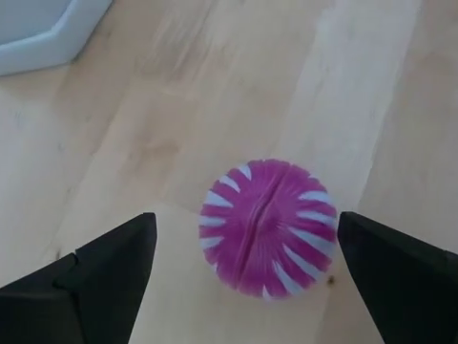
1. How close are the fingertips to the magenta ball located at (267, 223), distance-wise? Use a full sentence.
The magenta ball located at (267, 223) is located 0.007 m from the end effector's fingertips.
